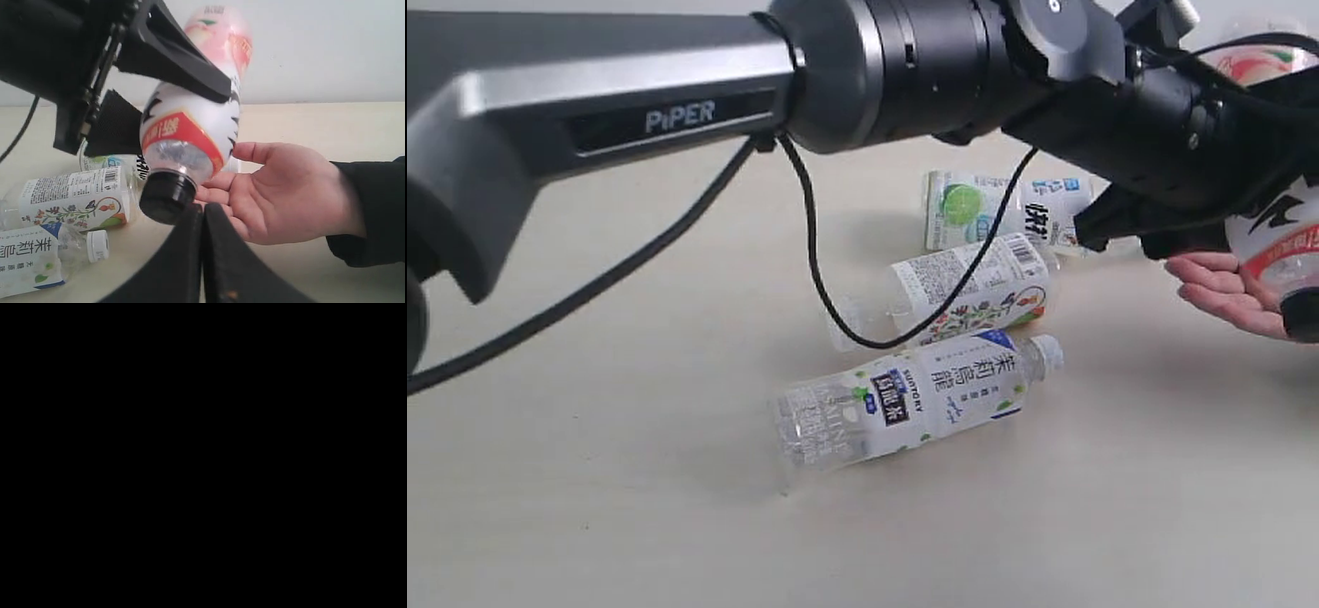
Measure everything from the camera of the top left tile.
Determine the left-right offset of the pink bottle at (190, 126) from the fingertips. 4 mm to the left.
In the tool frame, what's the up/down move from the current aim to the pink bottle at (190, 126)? 23 mm up.
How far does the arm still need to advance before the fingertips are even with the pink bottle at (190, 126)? 50 mm.
